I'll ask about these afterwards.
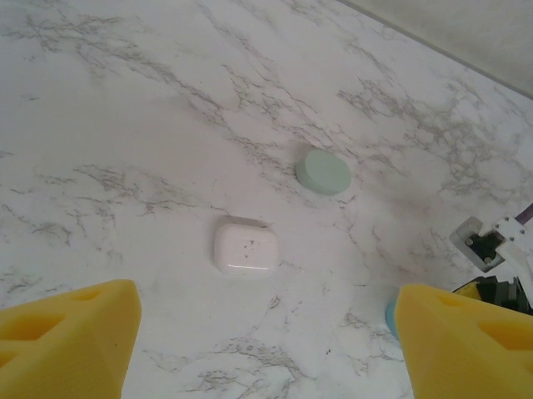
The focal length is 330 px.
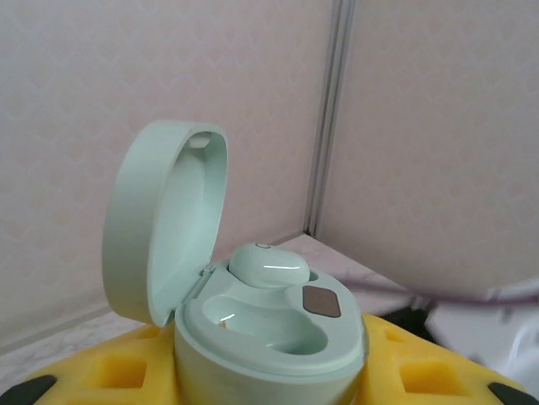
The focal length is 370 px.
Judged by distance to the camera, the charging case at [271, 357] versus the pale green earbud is closer.
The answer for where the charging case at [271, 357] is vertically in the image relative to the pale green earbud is down.
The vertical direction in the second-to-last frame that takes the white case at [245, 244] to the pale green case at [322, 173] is up.
